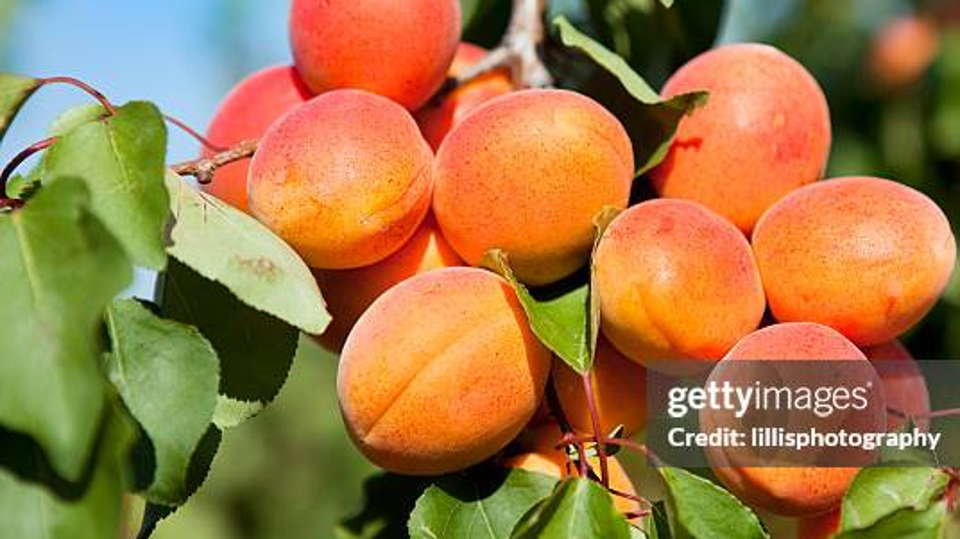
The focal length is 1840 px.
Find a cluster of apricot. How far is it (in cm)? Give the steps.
Position in the image: (543, 215)
Opposite edges: (210, 129), (908, 328)
Size in pixels = √((908 − 210)² + (328 − 129)²) = 726 px
True size ≈ 17.8 cm
Distance = focal length × true size / size in pixels = 1840 × 17.8 / 726 = 45.1 cm
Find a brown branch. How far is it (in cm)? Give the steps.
Position in the image: (215, 162)
Opposite edges: (180, 174), (257, 145)
Size in pixels = √((257 − 180)² + (174 − 145)²) = 82 px
True size ≈ 2.1 cm
Distance = focal length × true size / size in pixels = 1840 × 2.1 / 82 = 47.1 cm
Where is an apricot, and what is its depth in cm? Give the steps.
Position in the image: (441, 373)
Opposite edges: (360, 450), (516, 298)
Size in pixels = √((516 − 360)² + (450 − 298)²) = 218 px
True size ≈ 5.1 cm
Distance = focal length × true size / size in pixels = 1840 × 5.1 / 218 = 43.0 cm
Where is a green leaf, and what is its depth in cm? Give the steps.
Position in the image: (163, 389)
Opposite edges: (135, 299), (185, 498)
Size in pixels = √((185 − 135)² + (498 − 299)²) = 205 px
True size ≈ 4.4 cm
Distance = focal length × true size / size in pixels = 1840 × 4.4 / 205 = 39.5 cm
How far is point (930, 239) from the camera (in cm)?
44.8
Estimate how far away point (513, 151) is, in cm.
44.8
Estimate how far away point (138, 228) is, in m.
0.40
